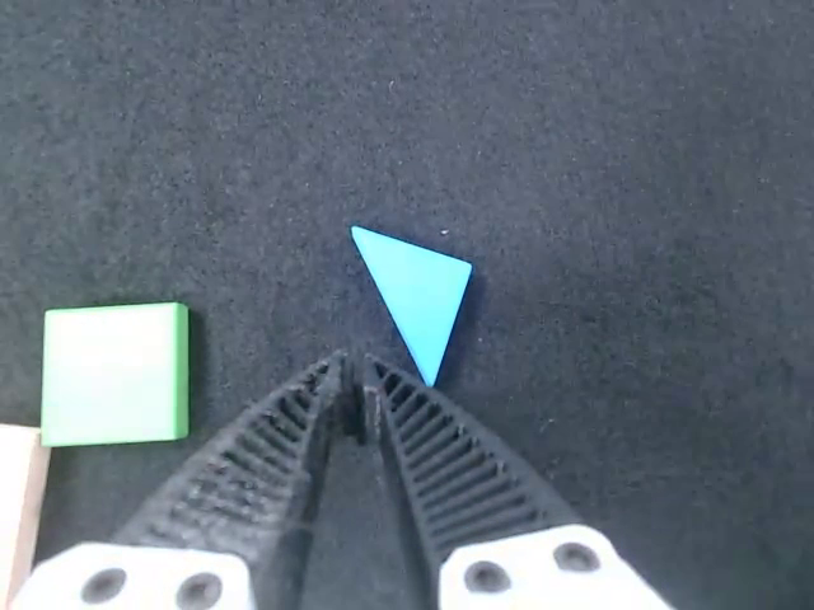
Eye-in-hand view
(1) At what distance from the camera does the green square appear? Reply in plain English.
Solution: The scene depth at the green square is 15.2 centimeters.
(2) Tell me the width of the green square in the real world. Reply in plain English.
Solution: From the image, the width of the green square is estimated at 3.7 centimeters.
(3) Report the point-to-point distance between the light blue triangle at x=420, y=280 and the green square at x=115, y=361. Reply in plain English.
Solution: Straight-line distance, the light blue triangle at x=420, y=280 to the green square at x=115, y=361: 8.3 centimeters.
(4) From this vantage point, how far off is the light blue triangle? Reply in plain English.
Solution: The light blue triangle has a depth from the camera of 15.3 centimeters.
